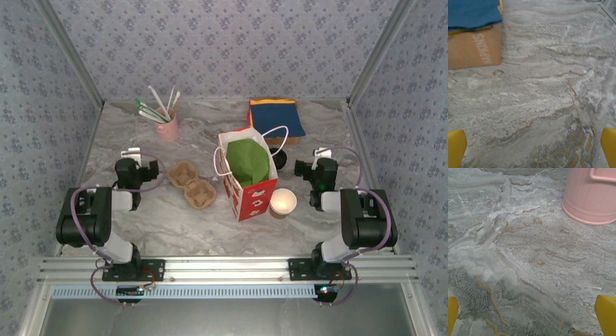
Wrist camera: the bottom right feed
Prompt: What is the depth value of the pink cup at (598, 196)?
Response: 16.9 centimeters

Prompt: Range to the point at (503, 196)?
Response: 25.1 centimeters

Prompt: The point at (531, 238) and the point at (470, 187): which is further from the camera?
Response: The point at (470, 187)

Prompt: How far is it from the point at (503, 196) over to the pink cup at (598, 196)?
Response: 16.1 centimeters

